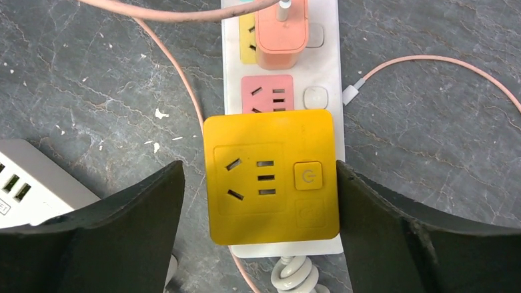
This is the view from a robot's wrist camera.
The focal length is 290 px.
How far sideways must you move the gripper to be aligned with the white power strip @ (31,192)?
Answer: From here, 5.8 inches to the left.
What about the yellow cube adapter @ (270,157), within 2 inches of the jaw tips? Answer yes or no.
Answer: yes
